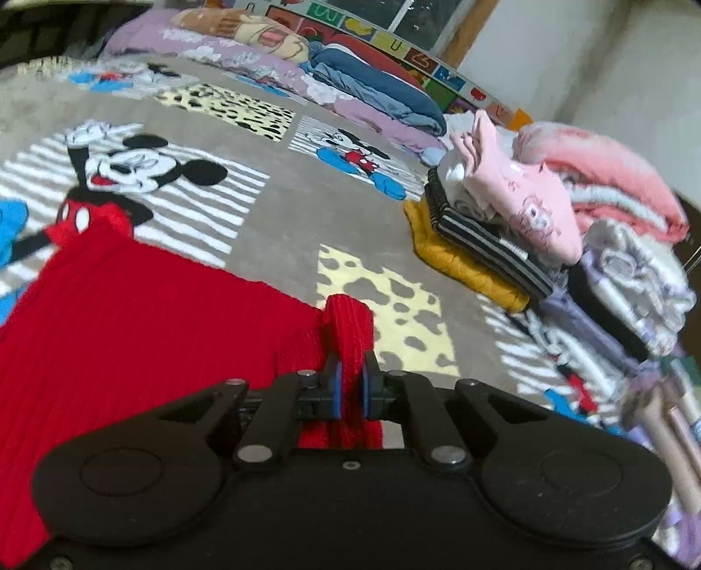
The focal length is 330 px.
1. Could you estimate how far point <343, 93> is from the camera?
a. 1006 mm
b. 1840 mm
a.
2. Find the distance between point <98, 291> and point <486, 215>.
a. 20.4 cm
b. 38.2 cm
b.
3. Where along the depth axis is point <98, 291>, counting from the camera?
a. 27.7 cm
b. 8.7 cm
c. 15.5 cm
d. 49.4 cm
c.
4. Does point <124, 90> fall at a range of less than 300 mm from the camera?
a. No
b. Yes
a.
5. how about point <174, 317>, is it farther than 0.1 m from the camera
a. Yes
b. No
a.
